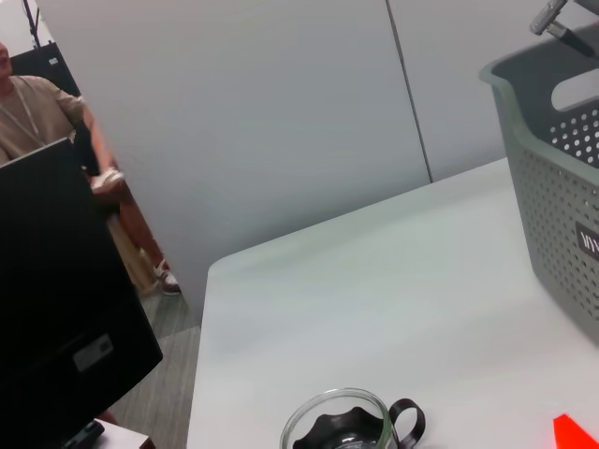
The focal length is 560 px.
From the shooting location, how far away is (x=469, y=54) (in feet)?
2.407

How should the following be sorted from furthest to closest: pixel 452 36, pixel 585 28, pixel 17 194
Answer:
pixel 452 36
pixel 17 194
pixel 585 28

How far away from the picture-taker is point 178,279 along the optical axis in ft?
2.751

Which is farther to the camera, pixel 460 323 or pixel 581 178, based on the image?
pixel 460 323

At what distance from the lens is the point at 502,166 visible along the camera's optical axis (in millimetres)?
734

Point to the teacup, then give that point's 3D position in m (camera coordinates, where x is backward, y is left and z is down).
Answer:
(342,429), at (-0.402, -0.026, 0.142)

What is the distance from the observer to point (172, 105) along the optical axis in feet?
2.373

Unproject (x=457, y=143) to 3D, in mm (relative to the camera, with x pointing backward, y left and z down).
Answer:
(-781, -208, -116)

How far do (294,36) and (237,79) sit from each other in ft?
0.288

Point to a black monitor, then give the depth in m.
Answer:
(65, 310), 0.691 m

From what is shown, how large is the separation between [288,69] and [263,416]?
43.3cm

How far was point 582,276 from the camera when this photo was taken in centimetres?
39.0

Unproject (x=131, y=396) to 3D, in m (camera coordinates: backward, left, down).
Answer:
(-1.913, 0.581, 0.563)

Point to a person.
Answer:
(39, 108)

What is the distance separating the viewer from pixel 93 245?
2.284ft

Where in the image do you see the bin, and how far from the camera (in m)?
(552, 187), 0.389 m

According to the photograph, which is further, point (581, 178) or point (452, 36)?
point (452, 36)

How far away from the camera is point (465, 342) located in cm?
46.9

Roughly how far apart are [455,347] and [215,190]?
16.64 inches

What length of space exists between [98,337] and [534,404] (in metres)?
0.543

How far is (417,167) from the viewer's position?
790 mm
